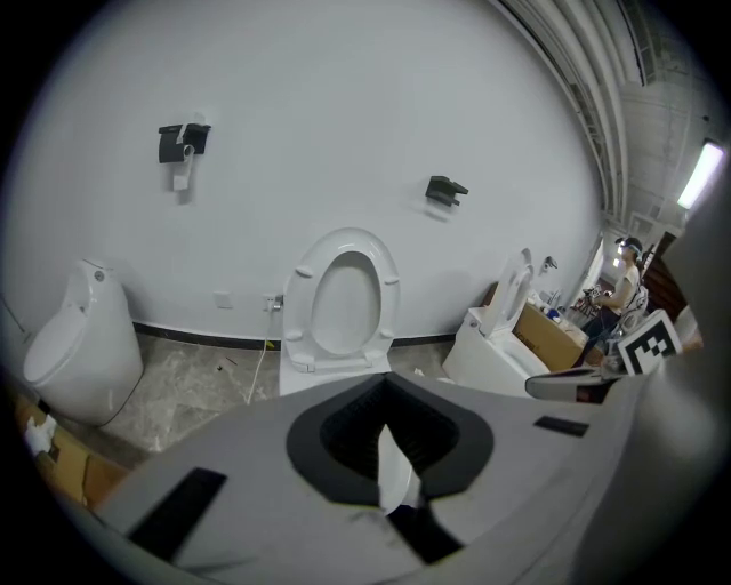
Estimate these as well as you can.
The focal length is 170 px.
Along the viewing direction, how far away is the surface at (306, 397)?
~7.2 cm
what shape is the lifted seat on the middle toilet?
An oval ring
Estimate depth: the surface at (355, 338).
~55.1 cm
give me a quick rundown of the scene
It's an indoor space with three white toilets along a pale wall, which has two dark paper holders mounted on it. The floor is grey and marbled, with cardboard on both sides. A person is in the background on the right, near a black and white square marker.
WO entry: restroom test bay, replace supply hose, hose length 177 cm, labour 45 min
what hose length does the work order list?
177 cm
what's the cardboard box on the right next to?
The toilet on the right
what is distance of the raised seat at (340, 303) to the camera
~52.9 cm
